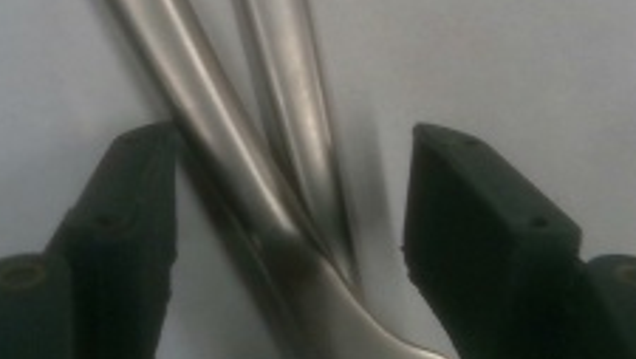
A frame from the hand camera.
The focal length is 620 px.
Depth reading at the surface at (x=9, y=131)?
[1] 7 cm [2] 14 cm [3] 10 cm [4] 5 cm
3

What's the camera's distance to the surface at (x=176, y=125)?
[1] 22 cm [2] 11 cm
2

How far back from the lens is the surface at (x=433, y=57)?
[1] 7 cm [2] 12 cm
2

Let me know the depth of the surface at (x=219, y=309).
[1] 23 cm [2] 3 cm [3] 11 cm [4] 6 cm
3

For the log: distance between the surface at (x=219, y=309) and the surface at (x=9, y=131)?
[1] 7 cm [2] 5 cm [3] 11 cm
2

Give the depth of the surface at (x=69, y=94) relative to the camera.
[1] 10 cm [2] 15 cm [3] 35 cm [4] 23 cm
1

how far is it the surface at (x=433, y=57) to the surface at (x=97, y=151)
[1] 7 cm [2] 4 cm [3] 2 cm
1

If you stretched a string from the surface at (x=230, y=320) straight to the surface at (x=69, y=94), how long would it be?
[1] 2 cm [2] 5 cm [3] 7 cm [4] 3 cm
2

